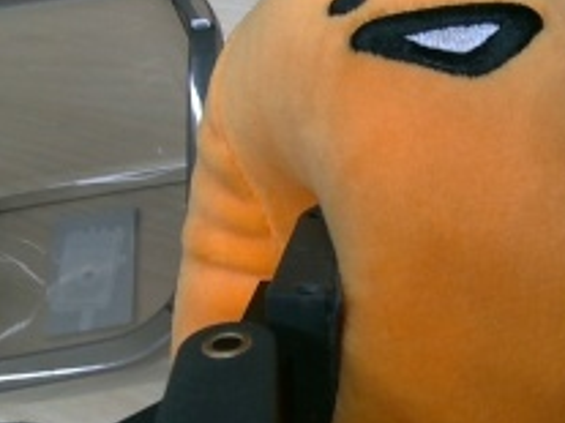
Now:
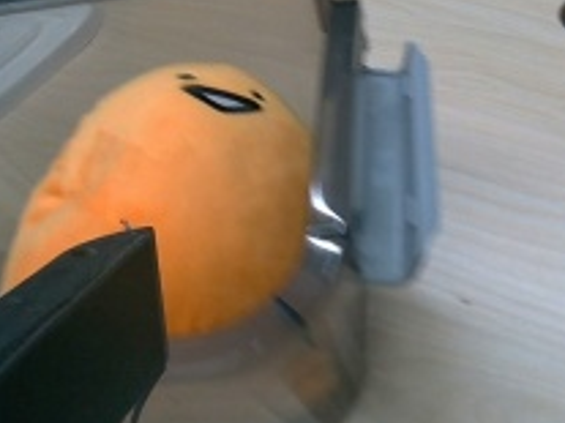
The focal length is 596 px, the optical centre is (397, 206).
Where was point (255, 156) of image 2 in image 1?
moved
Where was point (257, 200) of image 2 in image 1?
moved
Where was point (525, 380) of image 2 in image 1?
hidden
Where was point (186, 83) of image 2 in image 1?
moved
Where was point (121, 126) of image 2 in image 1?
moved
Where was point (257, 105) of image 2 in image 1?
moved
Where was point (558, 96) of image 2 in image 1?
hidden
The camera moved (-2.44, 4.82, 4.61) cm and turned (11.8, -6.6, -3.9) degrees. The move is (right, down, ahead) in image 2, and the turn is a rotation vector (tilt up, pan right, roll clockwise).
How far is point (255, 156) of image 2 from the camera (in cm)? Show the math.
In image 1: it moved, so can't triangulate
Depth by eye ≈ 20.2 cm
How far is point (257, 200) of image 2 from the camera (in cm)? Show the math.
In image 1: it moved, so can't triangulate
Depth by eye ≈ 19.7 cm
